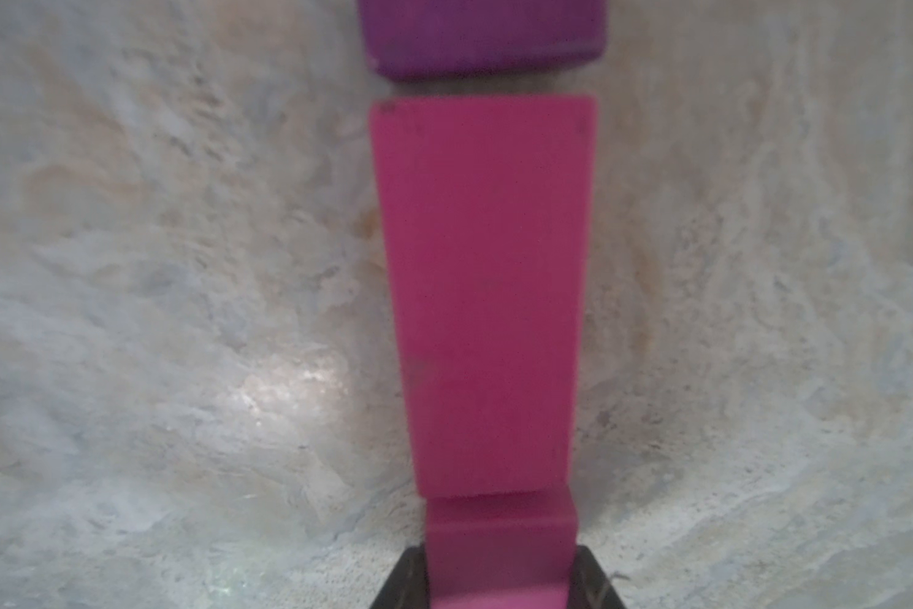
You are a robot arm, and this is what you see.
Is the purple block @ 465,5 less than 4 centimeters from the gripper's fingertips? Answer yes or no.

no

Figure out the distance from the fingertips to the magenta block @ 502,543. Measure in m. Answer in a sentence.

From the fingertips, the distance to the magenta block @ 502,543 comes to 0.017 meters.

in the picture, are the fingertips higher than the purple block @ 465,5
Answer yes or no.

No.

